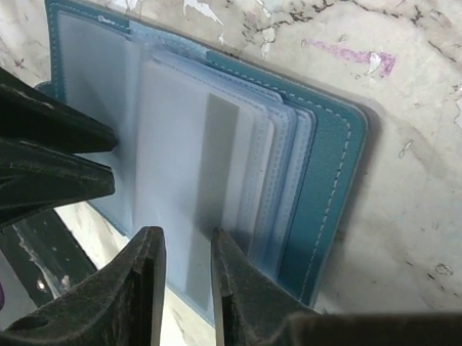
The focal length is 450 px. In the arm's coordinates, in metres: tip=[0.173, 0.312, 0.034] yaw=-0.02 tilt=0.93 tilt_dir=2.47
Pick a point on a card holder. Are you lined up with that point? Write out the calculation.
Card holder: pixel (252, 177)
Where the gripper would land if lowered vertically: (232, 215)
Gap right in the image ≈ 0.015 m
Gap up in the image ≈ 0.021 m
Image right, in the arm's axes = (cos(yaw), sin(yaw)) = (cos(-0.02), sin(-0.02)) = (1.000, -0.020)
Image up, in the arm's axes = (-sin(yaw), cos(yaw)) = (0.020, 1.000)
Move = gap right · image right + gap up · image up = 0.015 · (1.000, -0.020) + 0.021 · (0.020, 1.000) = (0.015, 0.021) m
Target = tip + move = (0.173, 0.312) + (0.015, 0.021) = (0.188, 0.333) m
Length of the move = √(0.015² + 0.021²) = 0.026 m
Lined up (within 0.02 m)? 0.026 ≥ 0.02, so no
